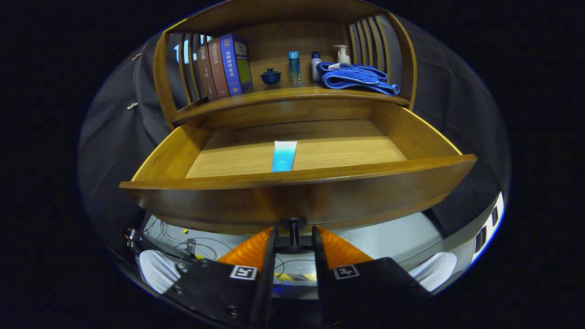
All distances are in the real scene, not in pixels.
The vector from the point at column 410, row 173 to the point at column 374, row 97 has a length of 219 mm.
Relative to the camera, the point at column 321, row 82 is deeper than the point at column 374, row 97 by 156 mm.
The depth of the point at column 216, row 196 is 108 mm.
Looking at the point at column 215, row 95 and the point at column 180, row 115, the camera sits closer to the point at column 180, row 115.
